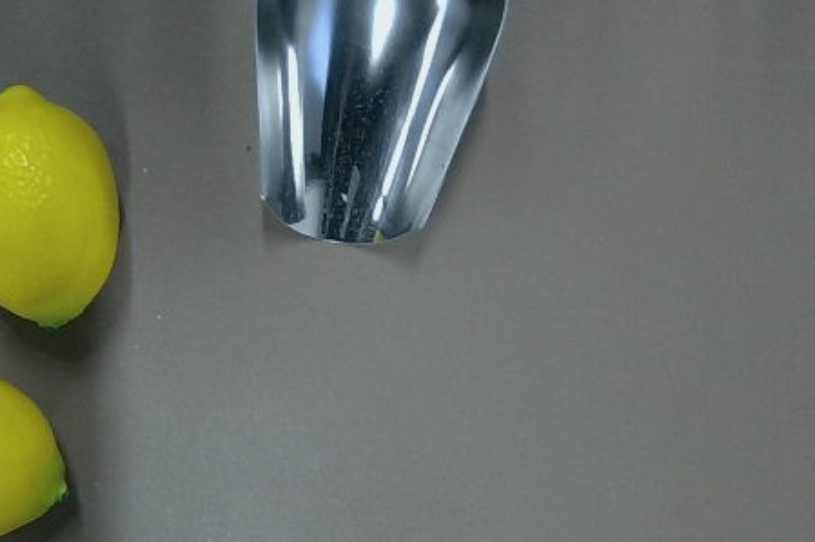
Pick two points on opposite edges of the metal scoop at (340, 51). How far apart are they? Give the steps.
True size ~ 9.6 cm
Endpoints: (256, 51), (496, 51)
Size in pixels = 496 - 256 = 240 px
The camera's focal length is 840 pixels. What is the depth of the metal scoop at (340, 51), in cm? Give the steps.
Distance from the camera = focal length * true size / size in pixels = 840 * 9.6 / 240 = 33.6 cm
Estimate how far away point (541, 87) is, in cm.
36.6
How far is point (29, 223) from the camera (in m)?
0.301
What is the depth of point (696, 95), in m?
0.369
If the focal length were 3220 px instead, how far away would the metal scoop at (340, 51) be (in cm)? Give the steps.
Distance from the camera = focal length * true size / size in pixels = 3220 * 9.6 / 240 = 128.8 cm
